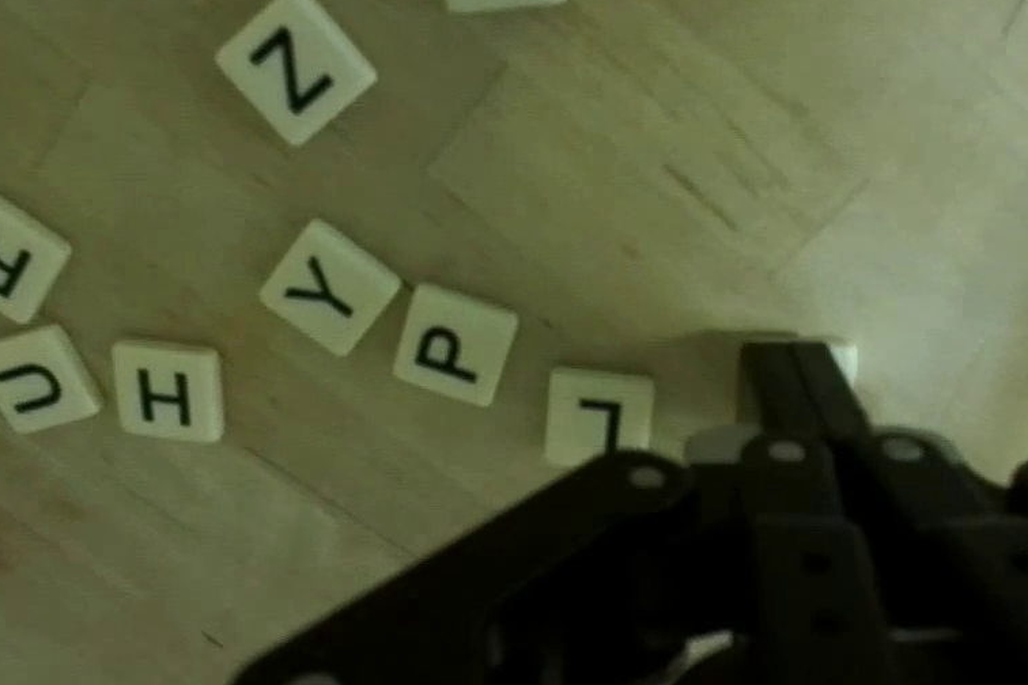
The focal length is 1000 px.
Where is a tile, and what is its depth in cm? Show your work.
Position in the image: (329, 290)
Endpoints: (285, 256), (374, 321)
Size in the image = √((374 - 285)² + (321 - 256)²) = 110 px
Real size ≈ 1.9 cm
Depth = focal length × real size / size in the image = 1000 × 1.9 / 110 = 17.3 cm
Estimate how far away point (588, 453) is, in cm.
18.2
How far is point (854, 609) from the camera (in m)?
0.090
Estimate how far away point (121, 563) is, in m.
0.207
